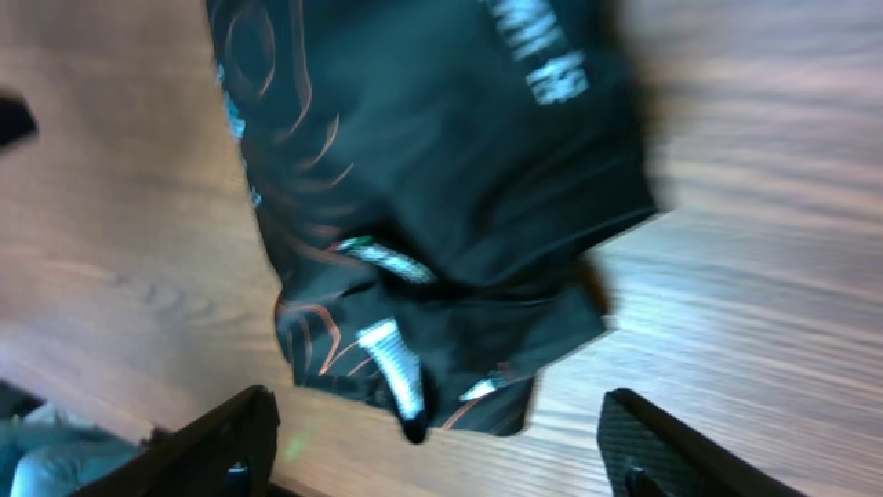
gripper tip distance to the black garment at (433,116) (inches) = 3
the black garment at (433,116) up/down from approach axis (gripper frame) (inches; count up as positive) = 2
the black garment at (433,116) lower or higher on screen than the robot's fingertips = higher
